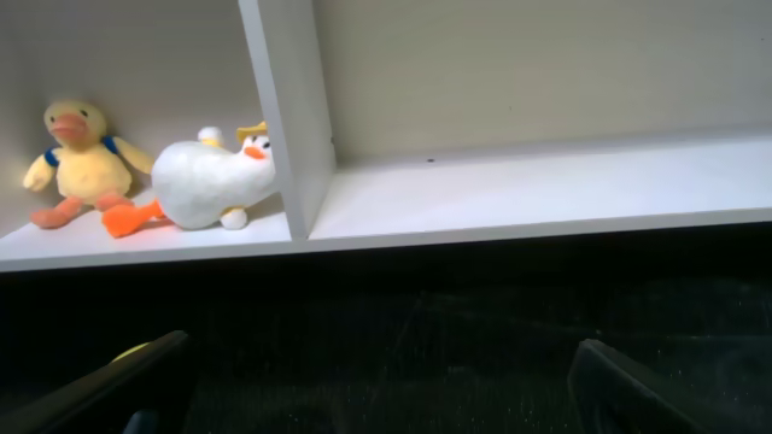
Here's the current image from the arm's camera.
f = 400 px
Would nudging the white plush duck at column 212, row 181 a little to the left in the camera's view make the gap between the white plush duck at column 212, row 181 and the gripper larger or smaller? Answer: larger
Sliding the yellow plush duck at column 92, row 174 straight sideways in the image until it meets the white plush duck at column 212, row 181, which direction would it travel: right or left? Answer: right
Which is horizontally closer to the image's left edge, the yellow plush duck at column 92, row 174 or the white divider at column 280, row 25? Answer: the yellow plush duck
